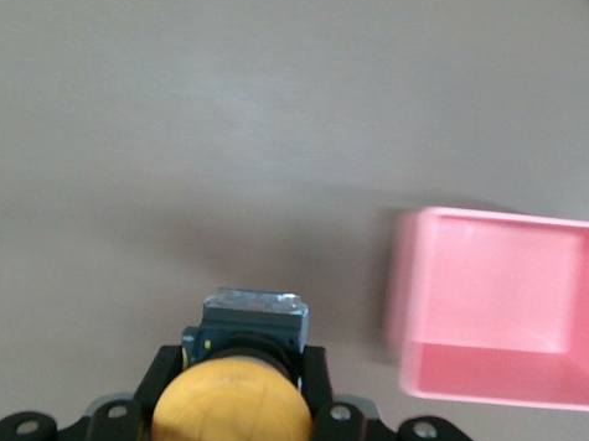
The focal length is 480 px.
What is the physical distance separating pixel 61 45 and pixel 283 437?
0.304 metres

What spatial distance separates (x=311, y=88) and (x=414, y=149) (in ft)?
0.272

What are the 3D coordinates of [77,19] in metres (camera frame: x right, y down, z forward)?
(-0.146, -0.136, 0.311)

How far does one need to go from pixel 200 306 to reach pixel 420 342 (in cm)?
15.7

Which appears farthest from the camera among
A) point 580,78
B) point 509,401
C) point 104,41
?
point 580,78

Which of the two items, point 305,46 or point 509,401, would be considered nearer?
point 509,401

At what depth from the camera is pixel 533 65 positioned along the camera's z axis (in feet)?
1.099

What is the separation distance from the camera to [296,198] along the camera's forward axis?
0.333m

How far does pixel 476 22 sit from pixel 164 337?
308 mm

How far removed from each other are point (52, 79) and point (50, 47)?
0.022 m

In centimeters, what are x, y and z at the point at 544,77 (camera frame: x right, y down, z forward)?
(17.5, -10.0, 33.6)

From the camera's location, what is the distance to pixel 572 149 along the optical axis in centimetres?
34.3

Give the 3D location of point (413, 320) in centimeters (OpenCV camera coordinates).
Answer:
(6.8, 5.7, 27.9)

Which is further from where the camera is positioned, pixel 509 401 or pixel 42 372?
pixel 42 372

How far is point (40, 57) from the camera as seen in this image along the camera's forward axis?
311 mm

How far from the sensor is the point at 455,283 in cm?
34.3

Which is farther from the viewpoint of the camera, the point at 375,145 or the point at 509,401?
the point at 375,145

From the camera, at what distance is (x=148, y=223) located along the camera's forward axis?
0.327m

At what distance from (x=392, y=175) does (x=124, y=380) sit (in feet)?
0.777

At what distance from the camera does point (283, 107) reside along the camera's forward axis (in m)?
0.326

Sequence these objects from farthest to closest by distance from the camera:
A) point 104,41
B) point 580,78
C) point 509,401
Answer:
1. point 580,78
2. point 104,41
3. point 509,401

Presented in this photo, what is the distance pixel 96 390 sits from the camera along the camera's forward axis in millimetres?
336

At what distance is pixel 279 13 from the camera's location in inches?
12.59
